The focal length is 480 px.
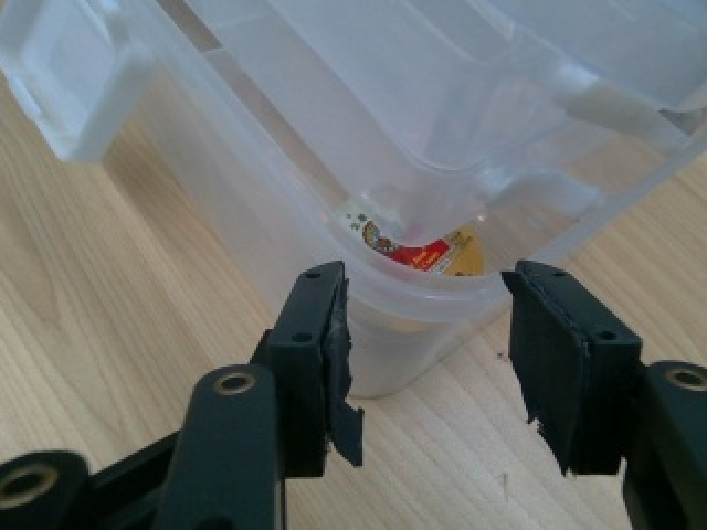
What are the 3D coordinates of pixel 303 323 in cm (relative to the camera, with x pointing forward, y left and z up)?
(7.9, 0.8, -1.0)

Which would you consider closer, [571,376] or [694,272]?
[571,376]

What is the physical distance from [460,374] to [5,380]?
0.171 meters

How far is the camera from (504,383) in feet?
0.672

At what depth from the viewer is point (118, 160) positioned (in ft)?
0.765

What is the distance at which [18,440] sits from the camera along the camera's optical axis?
0.554 feet

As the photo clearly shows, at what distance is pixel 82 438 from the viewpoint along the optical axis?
17.2 centimetres

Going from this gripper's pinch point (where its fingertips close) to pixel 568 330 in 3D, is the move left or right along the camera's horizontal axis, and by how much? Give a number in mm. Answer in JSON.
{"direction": "right", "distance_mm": 17}

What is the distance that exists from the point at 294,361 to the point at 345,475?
12.2 centimetres

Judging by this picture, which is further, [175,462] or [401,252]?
[401,252]

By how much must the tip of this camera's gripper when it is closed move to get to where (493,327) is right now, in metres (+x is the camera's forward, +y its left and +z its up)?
(0.107, -0.048, -0.021)

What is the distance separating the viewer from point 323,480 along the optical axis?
0.576 feet

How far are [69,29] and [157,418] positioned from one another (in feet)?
0.460

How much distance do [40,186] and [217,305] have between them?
0.097m

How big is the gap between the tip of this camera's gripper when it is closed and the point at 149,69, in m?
0.115

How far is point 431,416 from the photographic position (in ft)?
0.633

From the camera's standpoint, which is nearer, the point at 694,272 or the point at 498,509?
the point at 498,509

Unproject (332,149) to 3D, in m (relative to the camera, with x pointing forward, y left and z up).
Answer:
(0.250, 0.010, 0.060)

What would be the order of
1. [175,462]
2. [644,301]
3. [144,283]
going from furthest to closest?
1. [644,301]
2. [144,283]
3. [175,462]

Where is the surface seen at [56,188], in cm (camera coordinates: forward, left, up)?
(22.0, 13.0, 3.4)

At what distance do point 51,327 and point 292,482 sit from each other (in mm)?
108

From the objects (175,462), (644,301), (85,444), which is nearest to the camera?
(175,462)

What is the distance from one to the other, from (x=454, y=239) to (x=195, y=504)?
0.183 meters

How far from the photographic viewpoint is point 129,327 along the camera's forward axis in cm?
19.4

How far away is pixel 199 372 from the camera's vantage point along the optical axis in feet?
0.619

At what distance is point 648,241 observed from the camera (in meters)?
0.263

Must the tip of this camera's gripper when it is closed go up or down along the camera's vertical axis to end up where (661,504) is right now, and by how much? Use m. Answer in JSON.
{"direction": "down", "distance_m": 0.024}
